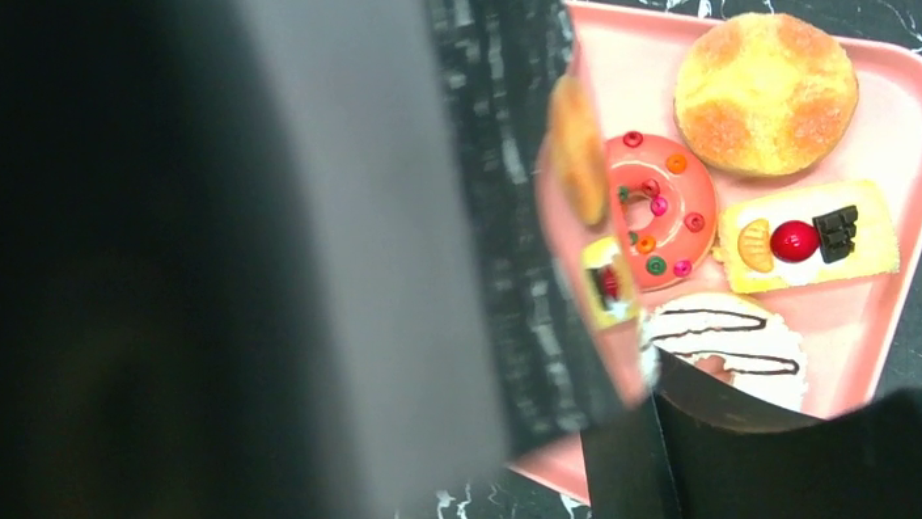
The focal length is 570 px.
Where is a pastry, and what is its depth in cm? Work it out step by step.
Position in the image: (765, 88)
Edges: (766, 15), (766, 174)
Size in the image = 174 - 15 = 159 px
True size: about 6.3 cm
Depth = focal length * true size / size in the image = 570 * 6.3 / 159 = 22.6 cm
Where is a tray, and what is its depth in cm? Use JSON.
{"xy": [896, 147], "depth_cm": 22.5}
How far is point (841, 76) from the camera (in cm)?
21.1
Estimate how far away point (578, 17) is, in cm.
27.6
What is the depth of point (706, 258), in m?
0.242
